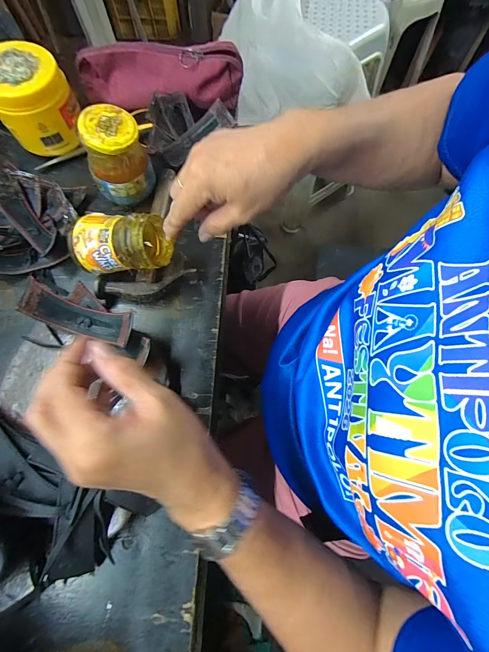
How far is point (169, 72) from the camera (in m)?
0.408
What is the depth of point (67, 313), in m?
0.301
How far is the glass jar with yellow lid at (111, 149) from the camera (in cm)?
35.8
